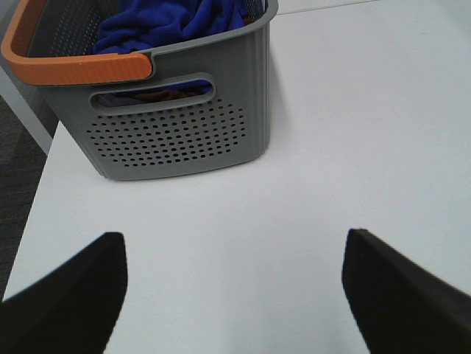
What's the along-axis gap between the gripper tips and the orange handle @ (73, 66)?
In the pointing direction, the distance still to close between the jaws and the orange handle @ (73, 66) is 8.7 in.
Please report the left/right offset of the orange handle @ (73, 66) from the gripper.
The side offset from the fingertips to the orange handle @ (73, 66) works out to 5.2 in left.
